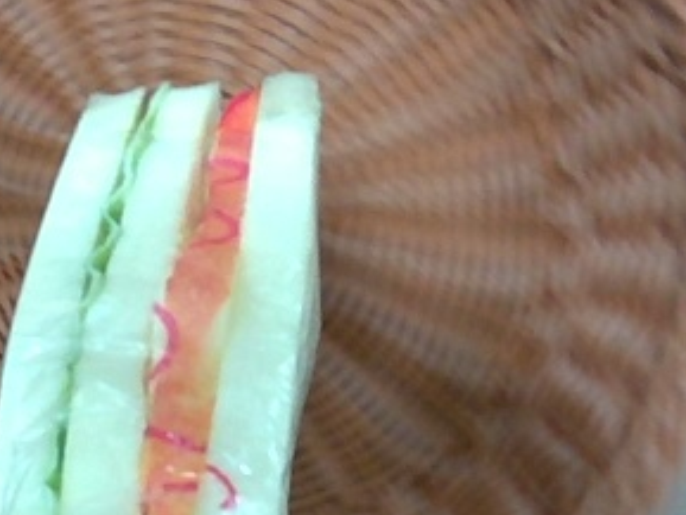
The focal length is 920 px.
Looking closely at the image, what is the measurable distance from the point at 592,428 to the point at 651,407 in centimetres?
1.9

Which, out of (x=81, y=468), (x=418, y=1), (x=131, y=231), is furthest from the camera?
(x=418, y=1)

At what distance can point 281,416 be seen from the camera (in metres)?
0.14

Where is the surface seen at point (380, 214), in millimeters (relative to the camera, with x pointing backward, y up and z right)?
(-276, 12, 10)

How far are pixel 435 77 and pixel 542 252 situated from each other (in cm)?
5.8

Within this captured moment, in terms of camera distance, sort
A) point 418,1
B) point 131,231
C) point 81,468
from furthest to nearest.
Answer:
point 418,1 → point 131,231 → point 81,468

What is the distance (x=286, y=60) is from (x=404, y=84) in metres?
0.03

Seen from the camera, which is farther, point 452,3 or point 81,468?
point 452,3

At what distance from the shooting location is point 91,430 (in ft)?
0.45

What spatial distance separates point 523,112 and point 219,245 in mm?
137

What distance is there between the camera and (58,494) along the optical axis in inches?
5.22

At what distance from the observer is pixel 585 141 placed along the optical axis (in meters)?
0.27

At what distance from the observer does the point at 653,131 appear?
0.807 feet

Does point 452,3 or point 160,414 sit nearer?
point 160,414

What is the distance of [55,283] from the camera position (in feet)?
0.51

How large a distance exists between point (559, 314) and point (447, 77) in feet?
0.24

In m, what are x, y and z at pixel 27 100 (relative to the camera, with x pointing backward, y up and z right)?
(-0.278, 0.049, -0.098)

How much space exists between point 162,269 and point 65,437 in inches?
1.35

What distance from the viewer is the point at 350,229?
0.28 metres

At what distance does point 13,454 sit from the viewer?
13.6 centimetres

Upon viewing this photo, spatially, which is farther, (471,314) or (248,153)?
(471,314)

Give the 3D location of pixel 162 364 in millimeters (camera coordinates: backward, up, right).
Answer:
(-146, -17, -29)

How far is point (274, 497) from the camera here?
13.8 centimetres
